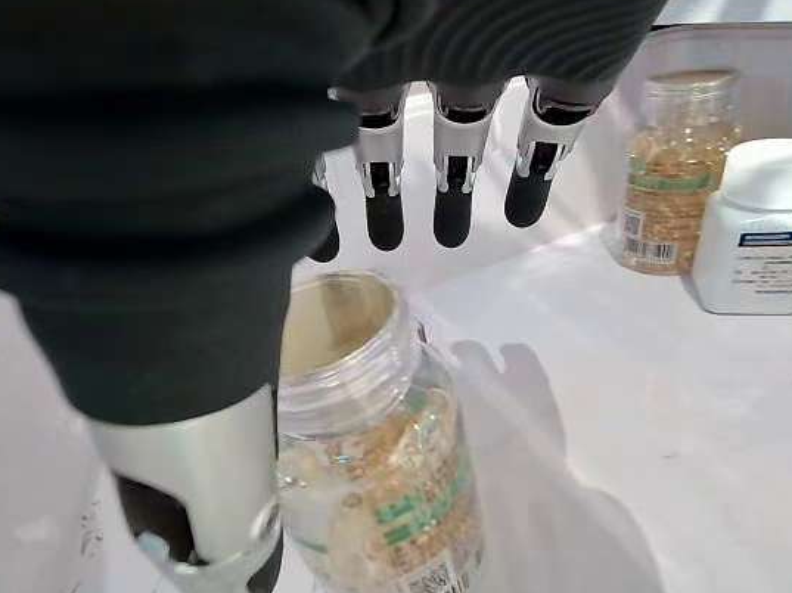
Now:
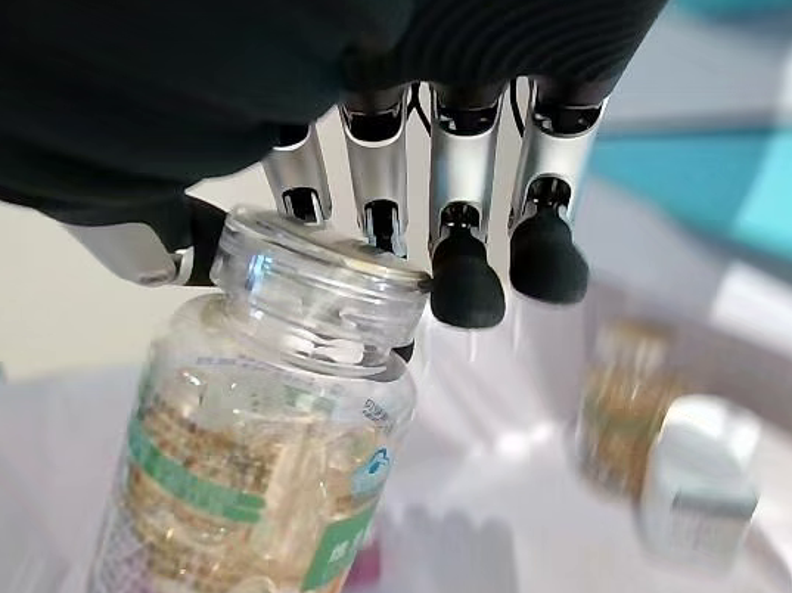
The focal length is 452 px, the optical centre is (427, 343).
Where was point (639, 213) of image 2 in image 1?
out of view
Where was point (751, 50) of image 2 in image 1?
out of view
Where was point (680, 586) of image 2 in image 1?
[743, 336]
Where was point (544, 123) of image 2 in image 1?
on the gripper
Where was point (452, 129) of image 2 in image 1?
on the gripper
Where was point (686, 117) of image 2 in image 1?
out of view
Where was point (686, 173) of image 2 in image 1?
out of view
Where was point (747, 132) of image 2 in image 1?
out of view
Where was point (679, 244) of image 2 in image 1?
out of view
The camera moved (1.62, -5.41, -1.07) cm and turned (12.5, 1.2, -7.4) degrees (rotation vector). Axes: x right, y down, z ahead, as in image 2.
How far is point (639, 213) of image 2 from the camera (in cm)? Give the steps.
Match in image 1: out of view, so can't triangulate
Depth by eye ≈ 23.7 cm
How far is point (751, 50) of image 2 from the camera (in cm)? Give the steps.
Match in image 1: out of view, so can't triangulate
Depth by eye ≈ 16.6 cm
